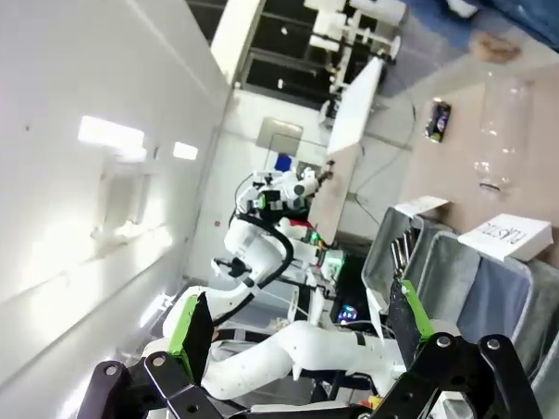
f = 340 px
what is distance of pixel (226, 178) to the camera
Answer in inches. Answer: 239.1
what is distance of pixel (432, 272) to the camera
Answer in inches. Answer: 22.6
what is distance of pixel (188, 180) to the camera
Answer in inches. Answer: 195.3
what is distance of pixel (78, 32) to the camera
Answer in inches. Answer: 65.5
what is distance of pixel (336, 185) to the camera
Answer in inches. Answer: 84.8
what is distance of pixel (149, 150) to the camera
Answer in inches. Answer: 131.9
